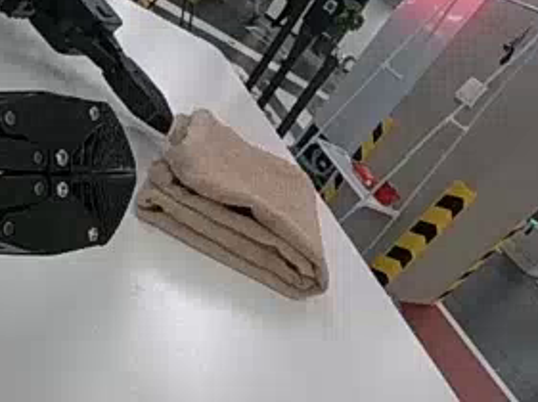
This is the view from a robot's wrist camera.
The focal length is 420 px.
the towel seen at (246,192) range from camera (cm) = 36.7
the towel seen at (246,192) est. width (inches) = 6.5
